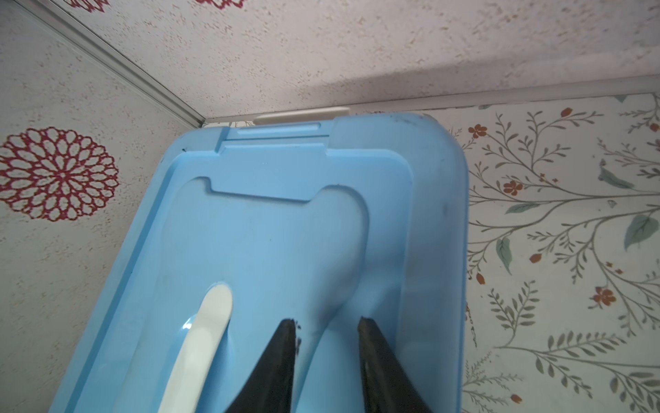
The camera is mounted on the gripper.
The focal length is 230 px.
What's the depth to the surface at 242,276?
Answer:
5.4 inches
what depth is the surface at 257,299 at
Answer:
5.0 inches
What is the depth value of the surface at 184,314?
Answer:
5.8 inches
Is the surface at 406,34 further away from the camera than the surface at 305,98? Answer yes or no.
Answer:
no
